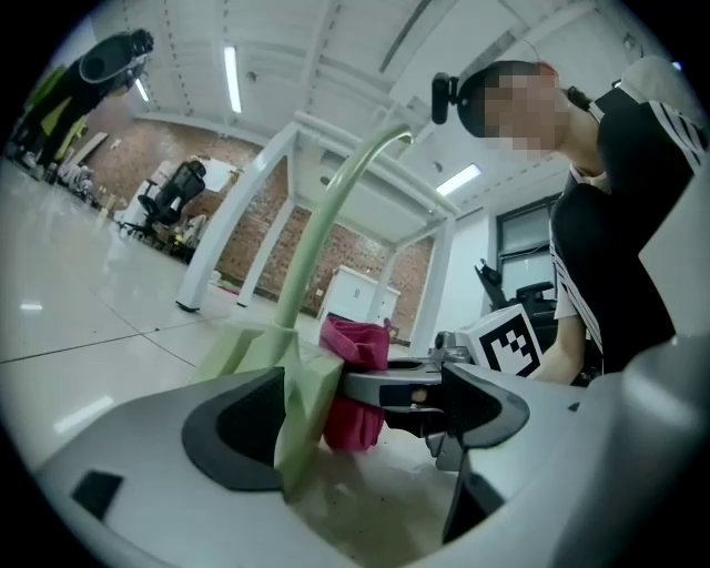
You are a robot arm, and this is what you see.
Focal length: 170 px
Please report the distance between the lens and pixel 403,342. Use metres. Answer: 3.00
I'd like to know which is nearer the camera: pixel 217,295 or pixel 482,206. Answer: pixel 217,295
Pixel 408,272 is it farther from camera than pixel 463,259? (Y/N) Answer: Y.
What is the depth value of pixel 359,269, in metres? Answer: 2.85
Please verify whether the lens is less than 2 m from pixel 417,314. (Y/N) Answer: N.
